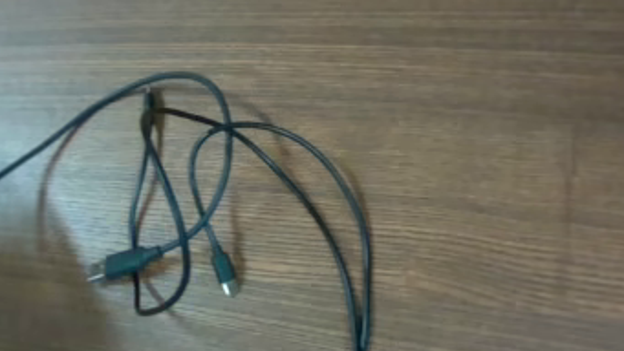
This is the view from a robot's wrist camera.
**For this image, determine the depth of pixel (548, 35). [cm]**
36.3cm

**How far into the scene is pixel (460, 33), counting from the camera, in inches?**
14.6in

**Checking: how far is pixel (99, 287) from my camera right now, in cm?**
33.8cm

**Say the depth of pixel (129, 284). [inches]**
13.3in

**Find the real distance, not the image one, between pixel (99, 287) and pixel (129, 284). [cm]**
1.9cm

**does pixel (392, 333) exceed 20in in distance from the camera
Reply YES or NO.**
NO

